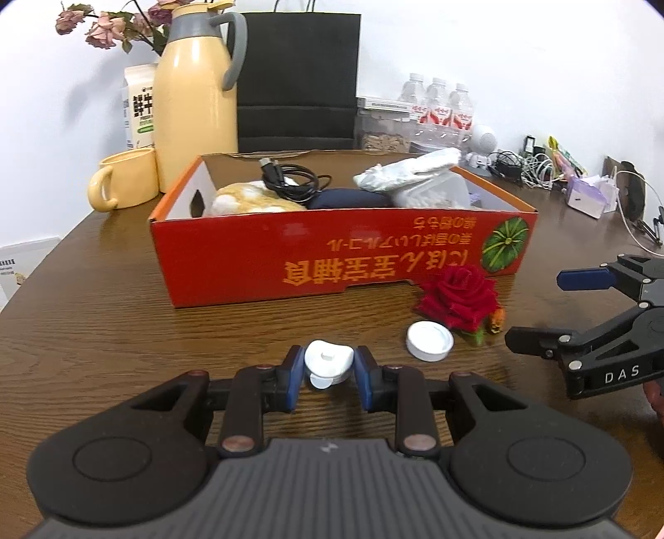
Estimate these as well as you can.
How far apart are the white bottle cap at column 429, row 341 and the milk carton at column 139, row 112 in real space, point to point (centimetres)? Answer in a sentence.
That's roughly 55.7 cm.
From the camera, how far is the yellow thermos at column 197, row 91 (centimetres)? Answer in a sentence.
It's about 35.6 cm away.
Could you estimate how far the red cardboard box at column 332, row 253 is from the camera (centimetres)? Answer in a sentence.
That's 21.5 cm.
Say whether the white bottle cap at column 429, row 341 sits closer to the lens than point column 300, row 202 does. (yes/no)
Yes
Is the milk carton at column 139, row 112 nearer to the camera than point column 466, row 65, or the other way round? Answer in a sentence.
The milk carton at column 139, row 112 is nearer.
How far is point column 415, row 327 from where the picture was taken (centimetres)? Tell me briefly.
About 19.8 cm.
